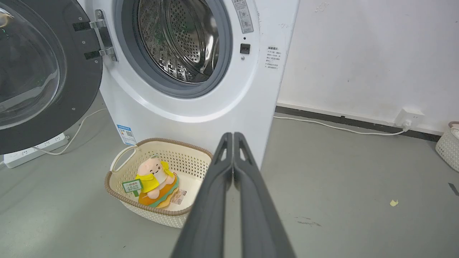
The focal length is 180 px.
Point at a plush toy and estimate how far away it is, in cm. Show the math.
Location: (158, 179)
Edges: (139, 165), (165, 199)
Apparent size = sqrt((165 - 139)^2 + (199 - 165)^2) = 43 px
True size: about 13.6 cm
Depth = focal length * true size / apparent size = 180 * 13.6 / 43 = 56.9 cm
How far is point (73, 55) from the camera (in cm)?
44.1
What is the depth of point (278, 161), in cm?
77.0
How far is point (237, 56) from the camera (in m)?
0.424
